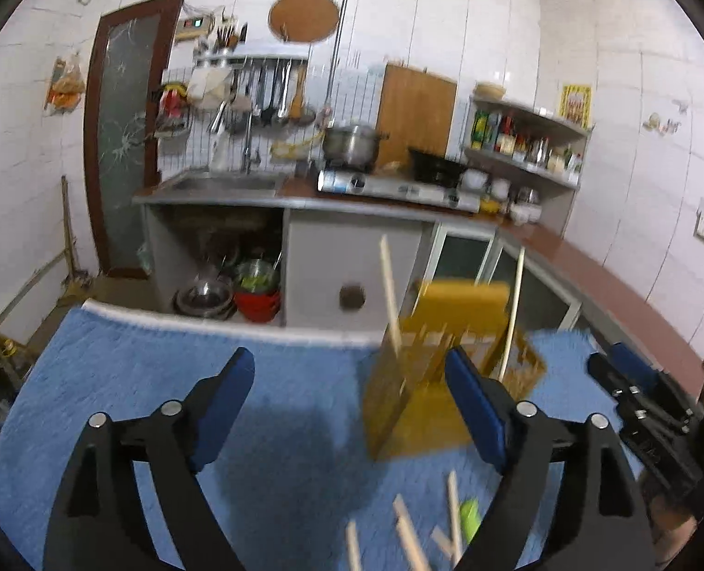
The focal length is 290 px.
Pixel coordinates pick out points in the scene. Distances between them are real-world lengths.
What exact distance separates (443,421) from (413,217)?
916 mm

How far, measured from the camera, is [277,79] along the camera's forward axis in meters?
1.078

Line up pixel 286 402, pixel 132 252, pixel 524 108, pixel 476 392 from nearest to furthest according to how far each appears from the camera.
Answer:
pixel 476 392 < pixel 286 402 < pixel 524 108 < pixel 132 252

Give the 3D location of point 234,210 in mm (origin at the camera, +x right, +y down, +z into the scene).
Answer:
(-447, -283, 995)

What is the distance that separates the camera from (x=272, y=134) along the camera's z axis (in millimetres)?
1263

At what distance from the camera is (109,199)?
1269 mm

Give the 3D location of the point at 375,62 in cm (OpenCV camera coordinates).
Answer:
(12.7, -116.8, 115.7)

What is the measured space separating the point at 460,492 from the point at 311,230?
990 millimetres

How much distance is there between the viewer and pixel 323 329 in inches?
53.87

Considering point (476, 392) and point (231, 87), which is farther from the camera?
point (231, 87)

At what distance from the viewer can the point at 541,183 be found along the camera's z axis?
1.394 m

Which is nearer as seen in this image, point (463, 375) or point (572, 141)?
point (463, 375)

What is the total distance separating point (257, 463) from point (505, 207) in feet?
5.249

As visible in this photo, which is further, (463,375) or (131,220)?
(131,220)

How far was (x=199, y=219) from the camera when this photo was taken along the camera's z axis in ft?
3.240

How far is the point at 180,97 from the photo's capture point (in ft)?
3.297

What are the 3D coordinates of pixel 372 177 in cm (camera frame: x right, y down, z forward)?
(8.1, -41.5, 104.4)

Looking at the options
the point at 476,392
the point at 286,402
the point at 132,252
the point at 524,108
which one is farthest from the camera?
the point at 132,252

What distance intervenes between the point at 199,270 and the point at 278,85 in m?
1.072

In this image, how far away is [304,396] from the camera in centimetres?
30.4

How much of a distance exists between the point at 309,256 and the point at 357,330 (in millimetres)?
482

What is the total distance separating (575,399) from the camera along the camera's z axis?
1.099 ft

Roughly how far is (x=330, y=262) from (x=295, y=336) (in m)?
0.807
